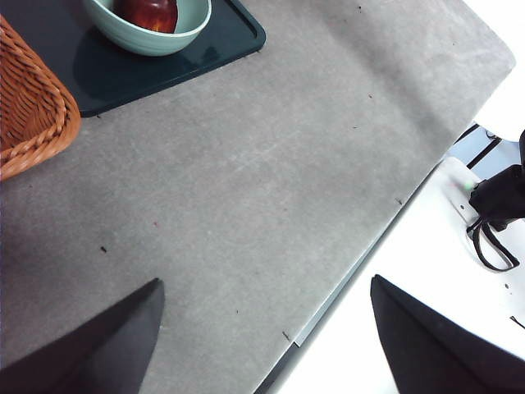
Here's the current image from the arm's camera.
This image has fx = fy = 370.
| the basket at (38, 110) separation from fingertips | 229 millimetres |
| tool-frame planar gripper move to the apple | 101 millimetres left, 106 millimetres up |
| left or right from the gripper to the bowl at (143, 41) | left |
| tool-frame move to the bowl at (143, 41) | 112 millimetres left, 84 millimetres up, 252 millimetres forward |
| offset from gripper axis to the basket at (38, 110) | 160 millimetres left, 37 millimetres up |
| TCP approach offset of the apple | 270 millimetres |
